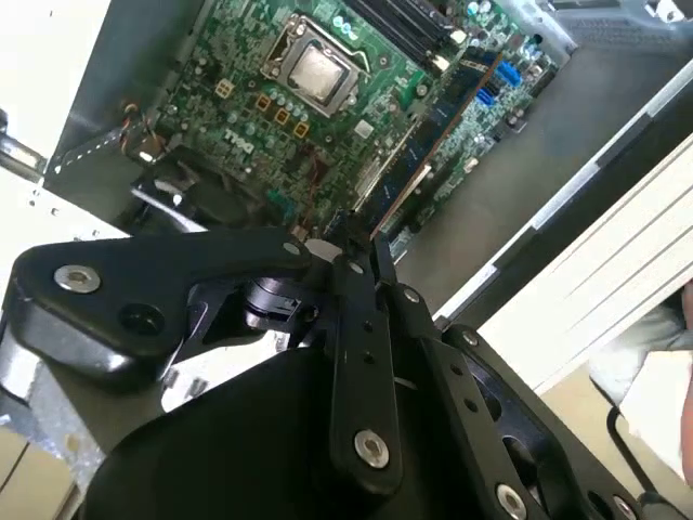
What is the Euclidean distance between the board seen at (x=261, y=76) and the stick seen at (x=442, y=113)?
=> Roughly 9.4 inches
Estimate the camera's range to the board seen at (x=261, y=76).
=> Roughly 13.4 inches
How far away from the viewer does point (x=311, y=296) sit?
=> Roughly 4.4 inches
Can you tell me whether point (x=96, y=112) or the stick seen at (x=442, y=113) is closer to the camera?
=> The stick seen at (x=442, y=113)
